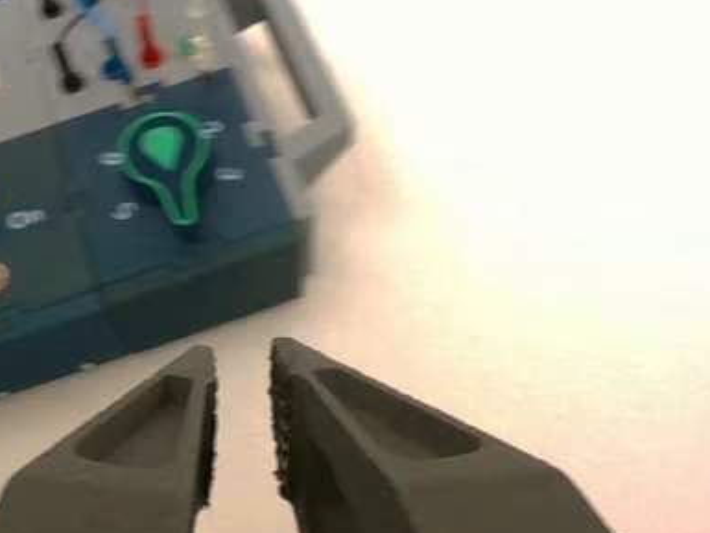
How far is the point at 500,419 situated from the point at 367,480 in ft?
1.127

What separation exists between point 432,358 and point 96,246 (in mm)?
186

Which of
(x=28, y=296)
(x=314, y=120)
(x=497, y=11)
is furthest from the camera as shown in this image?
(x=497, y=11)

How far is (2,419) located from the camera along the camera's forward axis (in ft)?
1.321

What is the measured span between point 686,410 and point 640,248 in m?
0.089

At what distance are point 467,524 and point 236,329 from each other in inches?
14.21

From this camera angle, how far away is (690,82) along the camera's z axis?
0.514m

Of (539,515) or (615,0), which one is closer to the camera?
(539,515)

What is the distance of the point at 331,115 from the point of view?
15.88 inches

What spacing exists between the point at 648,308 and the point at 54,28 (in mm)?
358

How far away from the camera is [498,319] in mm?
444

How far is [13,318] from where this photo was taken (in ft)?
1.143

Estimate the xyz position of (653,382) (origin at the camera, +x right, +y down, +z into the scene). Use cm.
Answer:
(14.6, 5.8, 43.7)

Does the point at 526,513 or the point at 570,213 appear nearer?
the point at 526,513

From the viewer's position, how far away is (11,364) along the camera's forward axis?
368mm

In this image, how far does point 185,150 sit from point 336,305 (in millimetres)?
128

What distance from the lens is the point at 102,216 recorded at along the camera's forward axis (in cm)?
37.2

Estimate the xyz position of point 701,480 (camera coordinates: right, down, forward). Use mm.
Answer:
(160, 102, 418)

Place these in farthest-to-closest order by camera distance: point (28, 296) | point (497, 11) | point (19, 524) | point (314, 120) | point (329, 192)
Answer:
point (497, 11), point (329, 192), point (314, 120), point (28, 296), point (19, 524)

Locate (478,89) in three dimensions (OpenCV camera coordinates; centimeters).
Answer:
(7.3, -10.9, 50.3)

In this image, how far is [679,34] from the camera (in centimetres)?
52.9

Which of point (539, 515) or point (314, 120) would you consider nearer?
point (539, 515)

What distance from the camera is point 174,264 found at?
0.365 m
